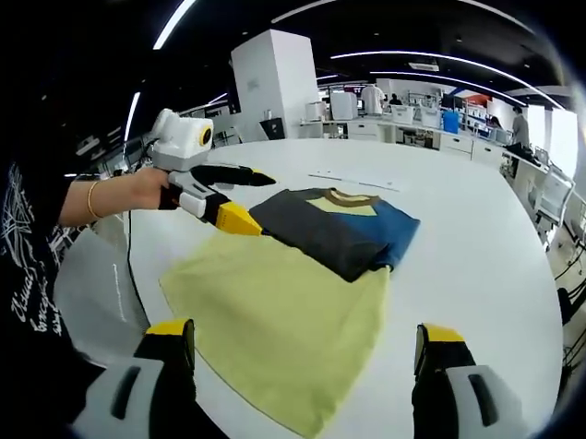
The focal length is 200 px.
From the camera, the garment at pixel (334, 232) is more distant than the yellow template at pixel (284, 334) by 13.7cm.
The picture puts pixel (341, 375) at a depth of 14.0cm.
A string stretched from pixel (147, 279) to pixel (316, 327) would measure 35.5cm.
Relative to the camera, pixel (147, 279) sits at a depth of 30.9cm.
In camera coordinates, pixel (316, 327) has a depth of 19.5cm.
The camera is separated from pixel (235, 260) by 31.9cm.
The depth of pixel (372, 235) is 30.5cm.
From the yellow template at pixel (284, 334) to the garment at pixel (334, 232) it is 19.3cm.
